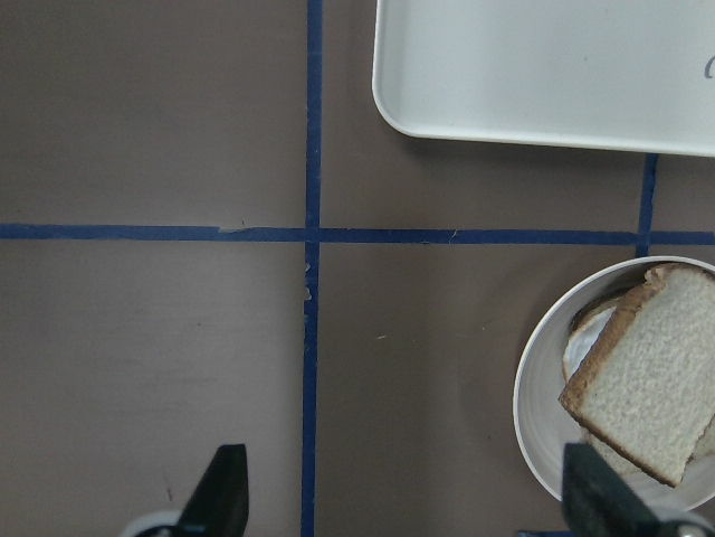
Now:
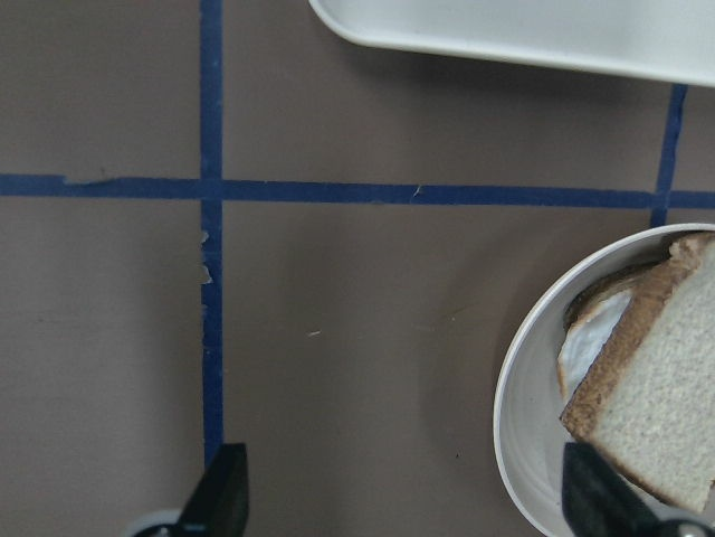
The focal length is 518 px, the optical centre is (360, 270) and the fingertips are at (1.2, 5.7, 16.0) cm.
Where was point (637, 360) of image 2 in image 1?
[615, 356]
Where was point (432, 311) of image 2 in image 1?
[468, 322]
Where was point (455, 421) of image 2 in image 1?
[486, 409]
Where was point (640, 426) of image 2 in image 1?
[621, 408]
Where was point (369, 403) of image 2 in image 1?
[421, 392]
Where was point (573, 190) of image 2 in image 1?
[573, 232]
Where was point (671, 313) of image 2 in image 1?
[643, 322]
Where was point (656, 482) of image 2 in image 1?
[636, 453]
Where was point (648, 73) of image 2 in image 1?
[625, 146]
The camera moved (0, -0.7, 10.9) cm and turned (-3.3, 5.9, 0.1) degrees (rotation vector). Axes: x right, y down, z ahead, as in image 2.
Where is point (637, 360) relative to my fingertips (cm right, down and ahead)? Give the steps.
Match in image 1: (615, 356)
Lens distortion: small
Without the rotation = (615, 356) rotated by (3.3, -5.9, -0.1) degrees = (550, 322)
Shift in x = 550 - 637 = -87 px
Pixels from centre = 550 - 360 = 190 px
Depth = (focal length * move right - pixels from centre * move ahead) / shift = (518 * 0 - 190 * 10.9) / (-87) = (0 - 2071) / (-87) = -2071 / (-87) = 23.8 cm
Right of the camera = (x - centre x) * depth / focal length = (637 - 360) * 23.8 / 518 = 12.7 cm
Down from the camera = (y - centre y) * depth / focal length = (360 - 270) * 23.8 / 518 = 4.1 cm
From the fingertips = (right, down, depth) - fingertips = (12.7, 4.1, 23.8) - (1.2, 5.7, 16.0) = (11.5, -1.6, 7.8) cm
Between the fingers? no
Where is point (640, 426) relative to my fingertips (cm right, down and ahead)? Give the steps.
Match in image 1: (621, 408)
Lens distortion: small
Without the rotation = (621, 408) rotated by (3.3, -5.9, -0.1) degrees = (555, 371)
Shift in x = 555 - 640 = -85 px
Pixels from centre = 555 - 360 = 195 px
Depth = (focal length * move right - pixels from centre * move ahead) / shift = (518 * 0 - 195 * 10.9) / (-85) = (0 - 2125.5) / (-85) = -2125.5 / (-85) = 25.0 cm
Right of the camera = (x - centre x) * depth / focal length = (640 - 360) * 25.0 / 518 = 13.5 cm
Down from the camera = (y - centre y) * depth / focal length = (426 - 270) * 25.0 / 518 = 7.5 cm
From the fingertips = (right, down, depth) - fingertips = (13.5, 7.5, 25.0) - (1.2, 5.7, 16.0) = (12.3, 1.8, 9.0) cm
Between the fingers? no
